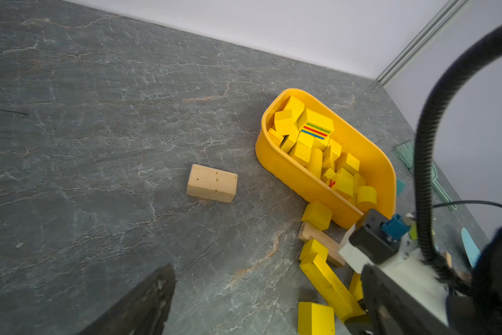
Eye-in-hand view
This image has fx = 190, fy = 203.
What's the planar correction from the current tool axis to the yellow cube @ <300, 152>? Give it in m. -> 0.065 meters to the right, 0.036 meters down
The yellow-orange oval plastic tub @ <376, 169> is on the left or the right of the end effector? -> right
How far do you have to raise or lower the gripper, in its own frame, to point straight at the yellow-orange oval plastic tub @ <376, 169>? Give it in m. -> 0.079 meters down
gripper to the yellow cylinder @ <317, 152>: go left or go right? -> right
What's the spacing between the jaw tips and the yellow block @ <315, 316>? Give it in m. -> 0.167 meters
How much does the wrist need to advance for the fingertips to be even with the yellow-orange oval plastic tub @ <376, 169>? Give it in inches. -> 10.4 inches
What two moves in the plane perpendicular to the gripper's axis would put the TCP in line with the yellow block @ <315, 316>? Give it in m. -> 0.059 meters to the right, 0.145 meters down
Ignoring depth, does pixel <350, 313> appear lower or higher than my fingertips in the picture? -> lower
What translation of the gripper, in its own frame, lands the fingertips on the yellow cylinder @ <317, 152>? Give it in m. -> 0.099 meters to the right, 0.042 meters down, 0.253 meters forward
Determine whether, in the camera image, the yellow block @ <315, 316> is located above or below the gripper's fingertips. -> below
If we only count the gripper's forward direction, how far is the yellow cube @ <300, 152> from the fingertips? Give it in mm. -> 239 millimeters
